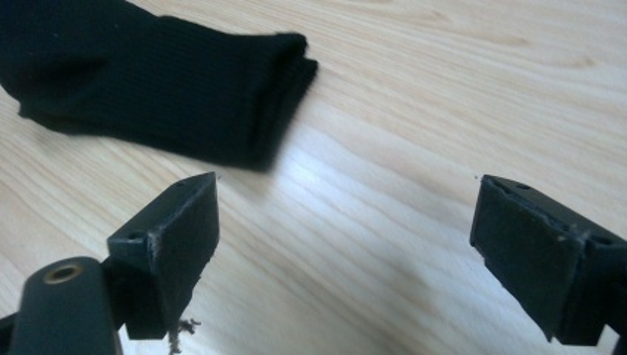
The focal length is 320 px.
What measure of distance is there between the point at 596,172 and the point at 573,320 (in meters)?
0.105

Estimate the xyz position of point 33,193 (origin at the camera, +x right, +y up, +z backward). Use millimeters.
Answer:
(-133, -7, -152)

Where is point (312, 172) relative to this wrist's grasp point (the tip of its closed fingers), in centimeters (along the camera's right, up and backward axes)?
(-0.9, 1.1, -3.5)

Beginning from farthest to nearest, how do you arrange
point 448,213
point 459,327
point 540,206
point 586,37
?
point 586,37
point 448,213
point 459,327
point 540,206

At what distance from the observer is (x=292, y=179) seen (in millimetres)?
146

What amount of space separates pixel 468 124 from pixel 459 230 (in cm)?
5.5

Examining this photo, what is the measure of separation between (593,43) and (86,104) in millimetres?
266

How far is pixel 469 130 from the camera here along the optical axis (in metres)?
0.152

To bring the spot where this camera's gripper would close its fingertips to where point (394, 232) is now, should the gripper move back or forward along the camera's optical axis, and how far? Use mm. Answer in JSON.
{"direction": "forward", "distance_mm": 19}

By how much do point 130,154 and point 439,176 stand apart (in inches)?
5.83

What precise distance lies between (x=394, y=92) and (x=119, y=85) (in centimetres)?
14.0

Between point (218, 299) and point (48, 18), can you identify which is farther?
point (48, 18)

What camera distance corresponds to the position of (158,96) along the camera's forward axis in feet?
0.511

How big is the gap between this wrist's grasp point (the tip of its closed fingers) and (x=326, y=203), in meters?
0.027

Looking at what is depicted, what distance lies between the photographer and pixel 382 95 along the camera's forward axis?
16.6cm

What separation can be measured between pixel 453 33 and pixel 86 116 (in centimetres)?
20.0

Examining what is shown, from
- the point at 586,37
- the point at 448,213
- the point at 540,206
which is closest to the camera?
the point at 540,206

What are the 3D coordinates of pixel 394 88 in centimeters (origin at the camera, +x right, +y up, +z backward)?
(4.3, 4.7, -16.8)

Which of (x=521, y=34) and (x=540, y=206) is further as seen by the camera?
(x=521, y=34)

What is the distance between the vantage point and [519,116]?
154mm

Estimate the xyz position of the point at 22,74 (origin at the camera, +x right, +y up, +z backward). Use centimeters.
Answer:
(-13.2, 4.7, -14.6)

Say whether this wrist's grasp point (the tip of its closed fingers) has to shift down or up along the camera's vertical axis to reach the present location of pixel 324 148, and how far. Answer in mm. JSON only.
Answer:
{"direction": "up", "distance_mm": 22}

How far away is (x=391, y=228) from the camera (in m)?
0.132

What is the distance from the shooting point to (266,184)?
146 millimetres

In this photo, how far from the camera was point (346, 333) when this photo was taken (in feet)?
0.378

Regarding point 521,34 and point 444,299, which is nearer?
point 444,299

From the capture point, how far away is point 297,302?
0.398 feet
